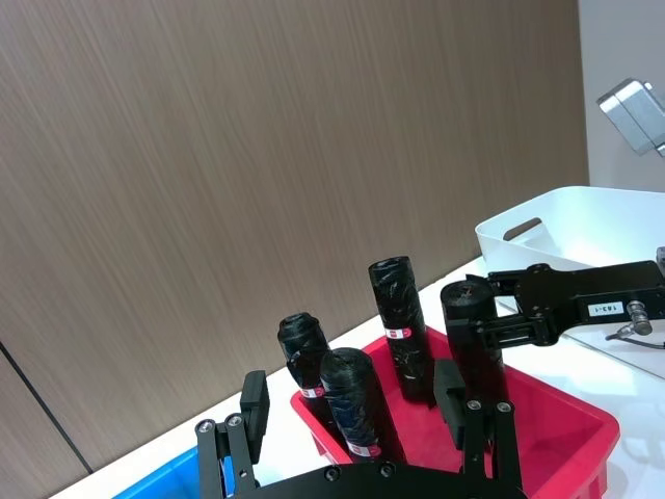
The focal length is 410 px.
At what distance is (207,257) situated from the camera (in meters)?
0.53

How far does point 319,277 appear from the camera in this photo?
611 mm

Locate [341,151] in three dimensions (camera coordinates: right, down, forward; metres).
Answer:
(0.010, -0.132, 0.589)

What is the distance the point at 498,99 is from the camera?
27.72 inches

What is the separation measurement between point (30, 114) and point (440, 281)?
0.61m

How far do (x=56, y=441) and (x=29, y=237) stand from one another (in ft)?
0.81

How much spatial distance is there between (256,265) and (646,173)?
73.7 centimetres

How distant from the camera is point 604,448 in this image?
0.28 m

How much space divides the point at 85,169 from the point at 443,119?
1.681 feet

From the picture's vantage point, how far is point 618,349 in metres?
0.43

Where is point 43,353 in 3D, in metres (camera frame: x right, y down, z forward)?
(-0.333, 0.126, 0.464)

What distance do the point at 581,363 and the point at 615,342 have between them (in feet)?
0.14

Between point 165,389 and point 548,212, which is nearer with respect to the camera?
point 165,389

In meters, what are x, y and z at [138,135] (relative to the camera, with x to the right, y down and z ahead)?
(-0.226, -0.124, 0.470)

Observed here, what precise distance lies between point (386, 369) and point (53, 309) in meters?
0.39

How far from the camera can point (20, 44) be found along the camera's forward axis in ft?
1.33

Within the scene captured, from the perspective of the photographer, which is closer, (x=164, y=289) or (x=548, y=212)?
(x=164, y=289)

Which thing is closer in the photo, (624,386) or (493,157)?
(624,386)

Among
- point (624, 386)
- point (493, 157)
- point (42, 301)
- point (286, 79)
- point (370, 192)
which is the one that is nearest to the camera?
point (624, 386)

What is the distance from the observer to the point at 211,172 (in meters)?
0.51

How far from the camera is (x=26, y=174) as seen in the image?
42.8cm

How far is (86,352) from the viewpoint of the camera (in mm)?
484

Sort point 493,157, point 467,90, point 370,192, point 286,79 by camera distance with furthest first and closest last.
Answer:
point 493,157, point 467,90, point 370,192, point 286,79
